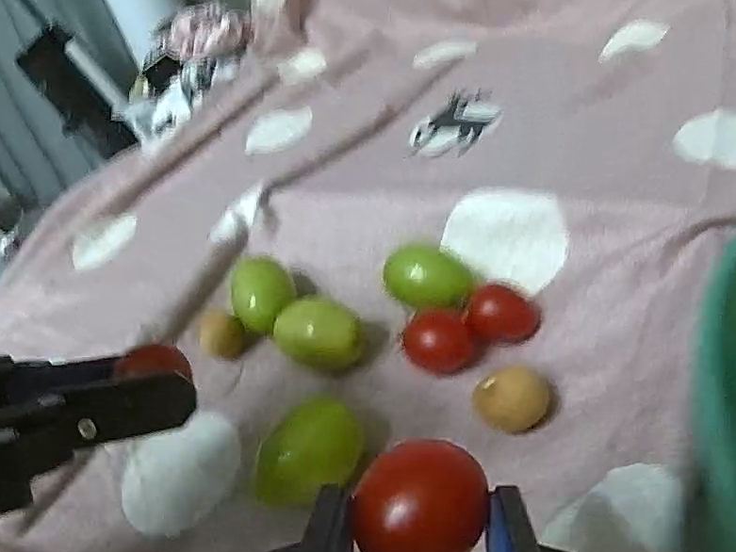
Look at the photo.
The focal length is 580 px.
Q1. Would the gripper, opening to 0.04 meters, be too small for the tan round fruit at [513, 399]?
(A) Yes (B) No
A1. B

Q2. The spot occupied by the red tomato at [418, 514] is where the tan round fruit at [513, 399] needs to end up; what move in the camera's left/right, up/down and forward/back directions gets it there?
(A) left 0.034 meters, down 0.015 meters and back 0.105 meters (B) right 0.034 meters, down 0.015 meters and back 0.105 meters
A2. A

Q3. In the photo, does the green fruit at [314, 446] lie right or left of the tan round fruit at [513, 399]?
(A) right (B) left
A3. B

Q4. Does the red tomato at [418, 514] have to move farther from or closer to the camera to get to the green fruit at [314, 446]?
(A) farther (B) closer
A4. A

